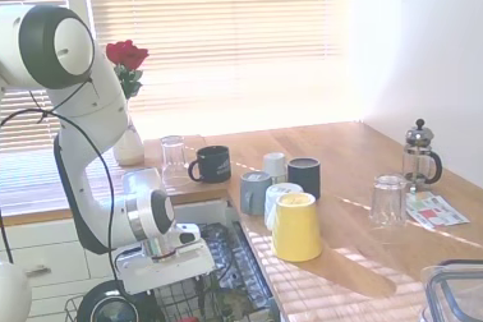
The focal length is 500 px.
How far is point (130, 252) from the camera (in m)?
1.069
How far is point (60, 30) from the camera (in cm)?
60.2
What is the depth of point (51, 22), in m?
0.595
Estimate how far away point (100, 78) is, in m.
0.747
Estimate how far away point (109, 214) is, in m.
0.928
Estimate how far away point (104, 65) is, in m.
0.752
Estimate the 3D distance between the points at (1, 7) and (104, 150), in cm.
26.0
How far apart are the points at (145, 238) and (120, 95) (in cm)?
28.4
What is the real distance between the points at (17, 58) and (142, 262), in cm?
54.8
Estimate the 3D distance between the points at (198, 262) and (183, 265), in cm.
3.3
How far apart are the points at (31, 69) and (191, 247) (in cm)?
53.7
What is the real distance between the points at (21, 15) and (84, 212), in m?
0.388
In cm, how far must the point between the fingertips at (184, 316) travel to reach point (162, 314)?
5.0
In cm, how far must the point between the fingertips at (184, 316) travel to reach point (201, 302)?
5.3
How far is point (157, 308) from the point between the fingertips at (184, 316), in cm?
6.5
